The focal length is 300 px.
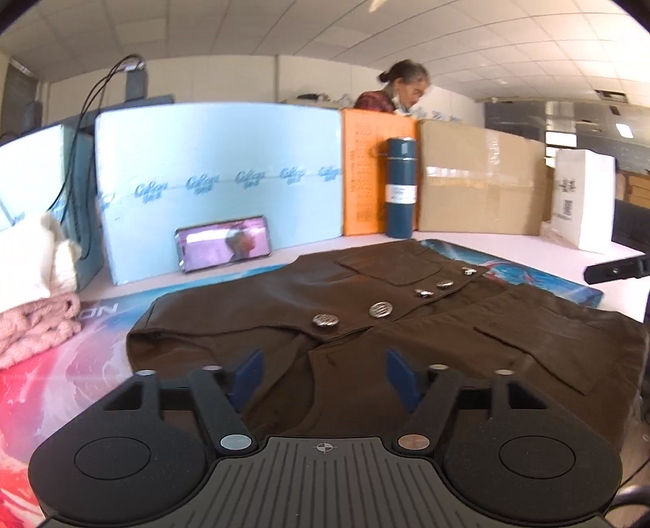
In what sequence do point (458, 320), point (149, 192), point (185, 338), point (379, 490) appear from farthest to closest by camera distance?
point (149, 192) → point (458, 320) → point (185, 338) → point (379, 490)

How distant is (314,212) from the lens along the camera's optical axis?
611 millimetres

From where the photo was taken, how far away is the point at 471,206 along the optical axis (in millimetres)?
711

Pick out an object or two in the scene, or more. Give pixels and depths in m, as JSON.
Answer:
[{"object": "phone", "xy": [226, 248], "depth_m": 0.490}, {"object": "light blue board", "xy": [219, 183], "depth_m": 0.474}, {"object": "brown garment", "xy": [406, 337], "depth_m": 0.247}]

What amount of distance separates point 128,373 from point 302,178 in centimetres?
47.0

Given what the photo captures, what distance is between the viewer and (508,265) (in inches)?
18.54

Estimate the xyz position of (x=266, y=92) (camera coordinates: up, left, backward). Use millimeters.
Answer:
(2646, 858, -3648)

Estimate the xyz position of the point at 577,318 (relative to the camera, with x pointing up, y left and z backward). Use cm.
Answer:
(-4.5, -29.3, -26.2)

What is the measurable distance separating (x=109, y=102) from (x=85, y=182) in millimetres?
3985

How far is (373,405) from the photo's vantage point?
0.180 metres

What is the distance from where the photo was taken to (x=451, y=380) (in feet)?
0.288

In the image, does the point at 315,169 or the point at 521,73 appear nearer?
the point at 315,169

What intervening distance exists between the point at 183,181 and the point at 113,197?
0.120 m

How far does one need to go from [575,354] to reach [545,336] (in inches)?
1.51

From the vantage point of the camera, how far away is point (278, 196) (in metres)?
0.550

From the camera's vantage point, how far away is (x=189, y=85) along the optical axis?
3.177 m

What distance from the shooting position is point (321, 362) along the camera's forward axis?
0.223 metres

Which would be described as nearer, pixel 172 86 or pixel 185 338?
pixel 185 338
